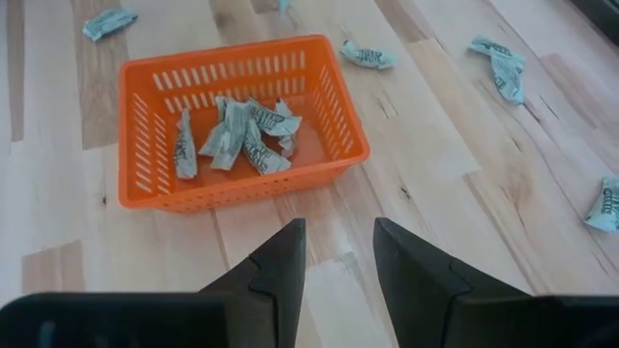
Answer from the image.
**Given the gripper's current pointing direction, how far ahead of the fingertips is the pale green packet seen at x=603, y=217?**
The pale green packet seen at x=603, y=217 is 4.6 inches ahead.

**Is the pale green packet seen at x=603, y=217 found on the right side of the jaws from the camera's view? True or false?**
True

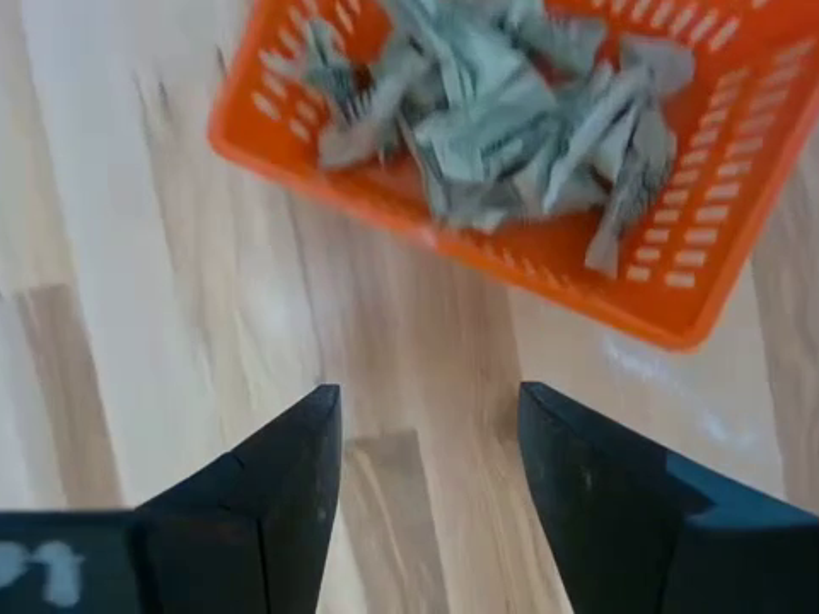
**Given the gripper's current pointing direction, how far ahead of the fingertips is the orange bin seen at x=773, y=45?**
The orange bin is 3.4 inches ahead.

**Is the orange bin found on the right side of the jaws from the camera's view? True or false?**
True

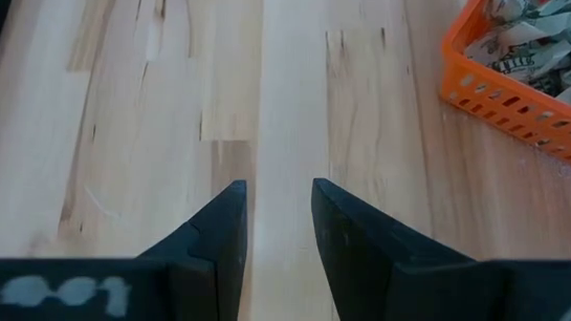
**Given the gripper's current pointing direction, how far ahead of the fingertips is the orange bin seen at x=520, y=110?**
The orange bin is 2.3 inches ahead.

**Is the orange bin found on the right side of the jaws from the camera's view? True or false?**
True

